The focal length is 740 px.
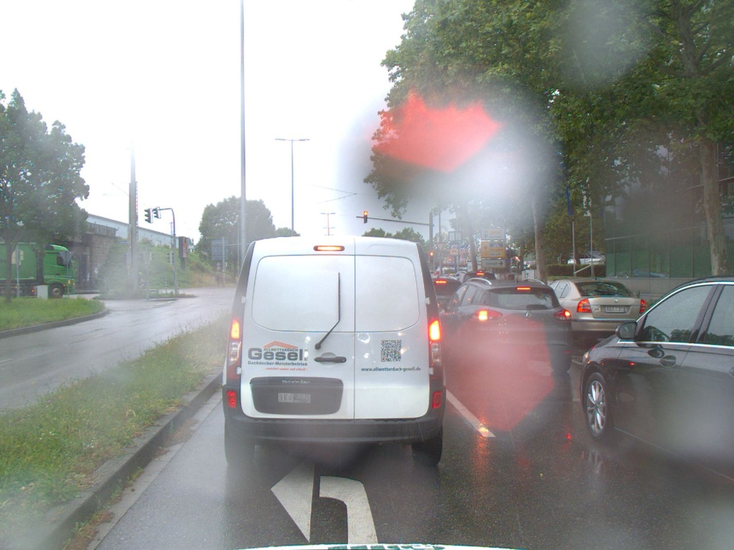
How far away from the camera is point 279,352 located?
17.8ft

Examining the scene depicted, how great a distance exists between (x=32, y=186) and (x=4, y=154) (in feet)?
6.32

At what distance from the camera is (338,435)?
5.38 m

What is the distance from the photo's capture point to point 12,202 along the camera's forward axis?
116ft

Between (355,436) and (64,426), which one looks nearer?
(355,436)

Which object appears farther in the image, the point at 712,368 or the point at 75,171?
the point at 75,171

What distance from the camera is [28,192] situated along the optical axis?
33.9 meters

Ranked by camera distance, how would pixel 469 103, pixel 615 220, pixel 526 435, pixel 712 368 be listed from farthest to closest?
pixel 615 220, pixel 469 103, pixel 526 435, pixel 712 368

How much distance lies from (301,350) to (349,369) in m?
0.38

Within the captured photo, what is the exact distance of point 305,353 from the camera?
5431 millimetres

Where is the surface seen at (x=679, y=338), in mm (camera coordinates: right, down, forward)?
(2454, 474, 5899)

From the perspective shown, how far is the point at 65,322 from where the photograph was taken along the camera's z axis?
26.5 metres

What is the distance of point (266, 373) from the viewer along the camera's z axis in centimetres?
546

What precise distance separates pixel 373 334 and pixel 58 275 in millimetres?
51594

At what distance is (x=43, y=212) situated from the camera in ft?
98.2

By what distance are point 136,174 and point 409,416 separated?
1971 inches

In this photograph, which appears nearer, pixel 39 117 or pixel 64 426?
pixel 64 426

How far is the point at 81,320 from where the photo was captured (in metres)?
28.3

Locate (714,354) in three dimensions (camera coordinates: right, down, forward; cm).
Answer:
(240, 52, 518)

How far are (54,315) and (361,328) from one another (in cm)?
2406

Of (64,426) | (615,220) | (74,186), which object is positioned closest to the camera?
(64,426)

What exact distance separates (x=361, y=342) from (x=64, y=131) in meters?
29.6

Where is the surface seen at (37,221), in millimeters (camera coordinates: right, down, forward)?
(-14597, -2272, 32466)
